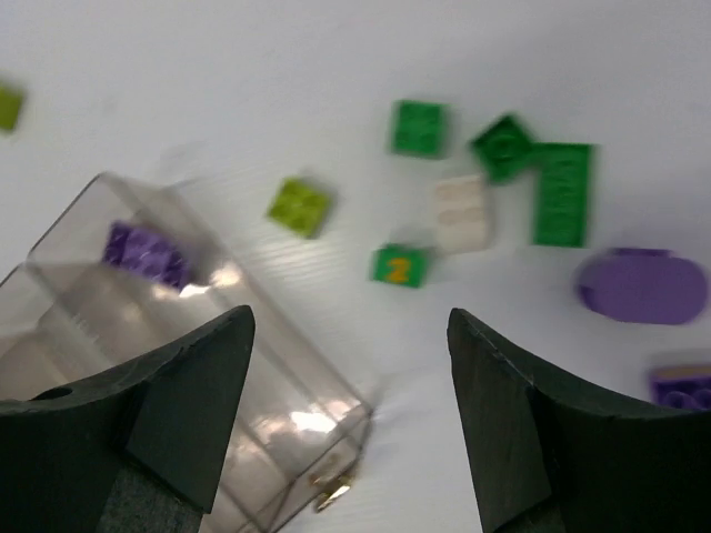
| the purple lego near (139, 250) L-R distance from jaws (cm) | 14.9 to the left |
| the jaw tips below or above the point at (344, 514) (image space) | above |
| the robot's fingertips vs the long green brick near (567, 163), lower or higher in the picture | lower |
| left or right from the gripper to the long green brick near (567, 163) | right |
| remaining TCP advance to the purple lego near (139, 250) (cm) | 11.4 |
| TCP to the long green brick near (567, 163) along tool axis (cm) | 14.1 |
